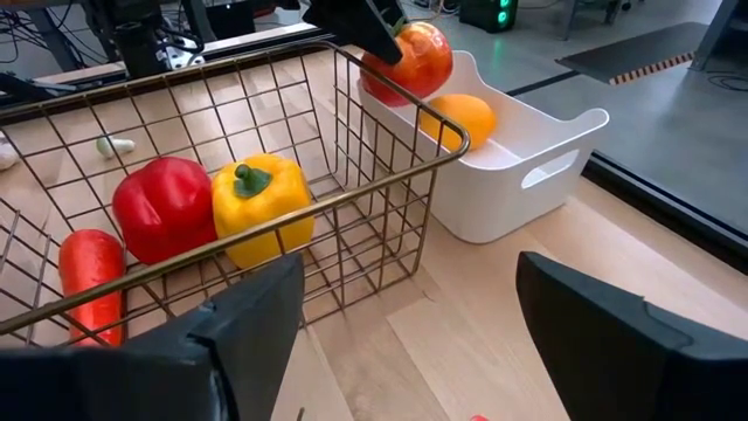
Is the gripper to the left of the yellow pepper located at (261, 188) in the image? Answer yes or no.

No.

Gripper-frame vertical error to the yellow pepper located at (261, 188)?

Shift 2.3 centimeters down.

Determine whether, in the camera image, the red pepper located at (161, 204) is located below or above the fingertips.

The red pepper located at (161, 204) appears above the fingertips in the camera image.

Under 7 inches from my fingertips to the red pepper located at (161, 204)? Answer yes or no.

No.

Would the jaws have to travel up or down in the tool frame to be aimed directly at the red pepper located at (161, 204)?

The gripper should go down.

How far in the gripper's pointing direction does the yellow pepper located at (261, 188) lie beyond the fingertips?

15.8 centimeters or so.

